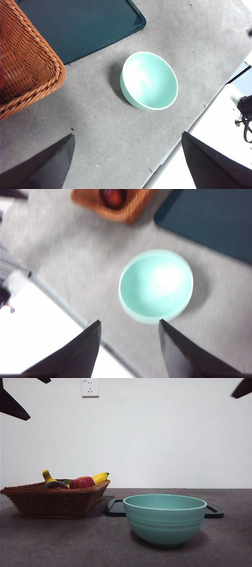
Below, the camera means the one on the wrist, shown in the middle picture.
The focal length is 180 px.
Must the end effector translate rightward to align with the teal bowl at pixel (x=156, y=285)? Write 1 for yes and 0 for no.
1
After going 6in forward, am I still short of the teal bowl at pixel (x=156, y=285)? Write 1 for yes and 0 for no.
1
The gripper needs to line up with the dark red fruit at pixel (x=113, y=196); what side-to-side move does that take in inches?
1.3 to the left
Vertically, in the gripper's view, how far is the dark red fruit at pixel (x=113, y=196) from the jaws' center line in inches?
4.3 up
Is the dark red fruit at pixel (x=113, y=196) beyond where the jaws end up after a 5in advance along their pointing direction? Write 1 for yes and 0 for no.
1
